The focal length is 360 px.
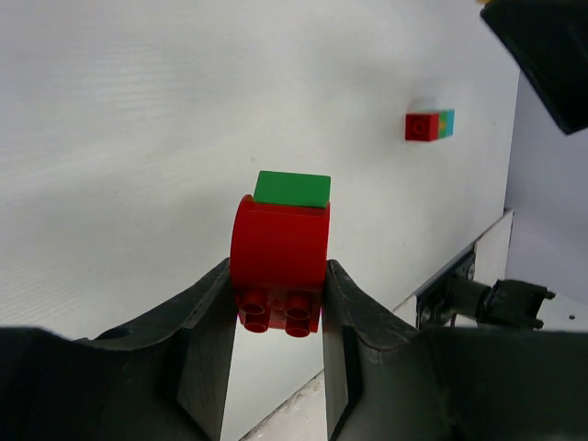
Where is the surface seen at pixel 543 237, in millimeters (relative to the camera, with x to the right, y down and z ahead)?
(532, 24, 747)

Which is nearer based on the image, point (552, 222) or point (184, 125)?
point (184, 125)

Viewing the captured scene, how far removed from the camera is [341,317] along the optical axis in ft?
0.286

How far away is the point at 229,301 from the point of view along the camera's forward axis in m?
0.123

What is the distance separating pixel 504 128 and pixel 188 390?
71.9 cm

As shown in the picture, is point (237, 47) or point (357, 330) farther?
point (237, 47)

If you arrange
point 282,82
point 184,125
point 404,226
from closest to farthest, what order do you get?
point 184,125 < point 282,82 < point 404,226

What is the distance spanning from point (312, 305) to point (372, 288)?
332mm

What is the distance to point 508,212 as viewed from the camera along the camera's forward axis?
0.754 meters

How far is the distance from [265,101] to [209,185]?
0.262 feet

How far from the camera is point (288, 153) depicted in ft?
1.009

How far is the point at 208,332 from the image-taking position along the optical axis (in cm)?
9.4

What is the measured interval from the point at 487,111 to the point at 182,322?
624 millimetres

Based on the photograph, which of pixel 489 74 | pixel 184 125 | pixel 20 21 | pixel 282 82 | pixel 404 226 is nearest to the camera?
pixel 20 21

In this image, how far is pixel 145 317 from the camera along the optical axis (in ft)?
0.284

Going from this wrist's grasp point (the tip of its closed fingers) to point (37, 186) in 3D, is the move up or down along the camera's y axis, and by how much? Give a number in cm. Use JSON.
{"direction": "up", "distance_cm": 3.8}

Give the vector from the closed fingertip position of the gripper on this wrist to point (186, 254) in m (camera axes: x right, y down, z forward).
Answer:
(-0.070, 0.004, 0.113)

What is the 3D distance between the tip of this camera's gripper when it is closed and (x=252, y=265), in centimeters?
2.7

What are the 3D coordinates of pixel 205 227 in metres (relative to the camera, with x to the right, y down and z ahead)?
(-0.064, 0.001, 0.269)

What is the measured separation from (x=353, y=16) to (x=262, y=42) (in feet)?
0.361

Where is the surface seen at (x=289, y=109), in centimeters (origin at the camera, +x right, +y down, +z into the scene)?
(0.0, -9.6, 29.8)

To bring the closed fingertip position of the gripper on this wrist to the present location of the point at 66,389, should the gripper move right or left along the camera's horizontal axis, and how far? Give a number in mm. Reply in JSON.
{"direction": "left", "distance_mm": 21}

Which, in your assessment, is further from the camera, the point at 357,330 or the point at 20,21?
the point at 20,21

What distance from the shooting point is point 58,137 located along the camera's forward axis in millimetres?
194

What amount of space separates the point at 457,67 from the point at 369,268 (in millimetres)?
292

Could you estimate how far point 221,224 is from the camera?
0.278m

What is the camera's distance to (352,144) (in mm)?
361
